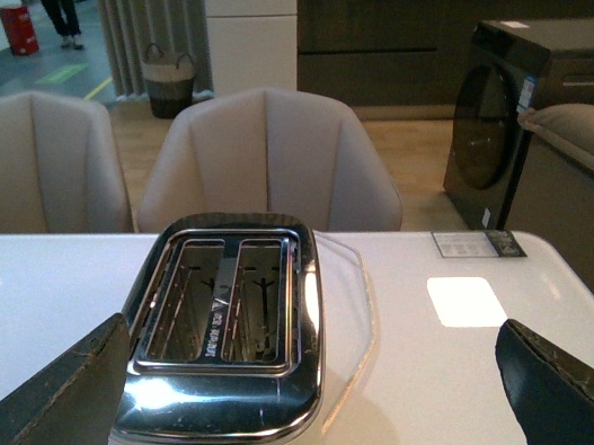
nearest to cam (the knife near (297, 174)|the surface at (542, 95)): not found
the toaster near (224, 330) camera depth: 32.8 centimetres
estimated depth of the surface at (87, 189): 90.4 centimetres
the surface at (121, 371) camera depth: 9.2 centimetres
